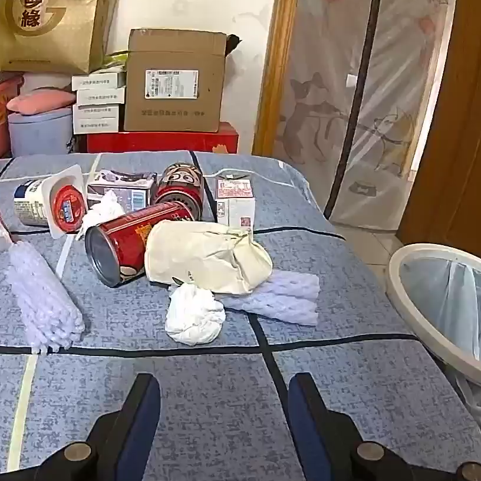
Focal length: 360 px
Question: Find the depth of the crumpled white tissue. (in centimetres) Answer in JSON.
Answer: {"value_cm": 23.1}

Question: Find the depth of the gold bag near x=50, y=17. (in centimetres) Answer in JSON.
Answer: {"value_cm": 56.8}

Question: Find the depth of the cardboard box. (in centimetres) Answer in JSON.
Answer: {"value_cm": 76.7}

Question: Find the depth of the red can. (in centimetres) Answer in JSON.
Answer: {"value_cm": 26.9}

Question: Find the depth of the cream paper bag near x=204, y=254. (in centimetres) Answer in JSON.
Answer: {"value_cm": 23.7}

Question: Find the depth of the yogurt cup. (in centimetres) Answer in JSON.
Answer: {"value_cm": 31.0}

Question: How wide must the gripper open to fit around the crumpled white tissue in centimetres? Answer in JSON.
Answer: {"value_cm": 3.7}

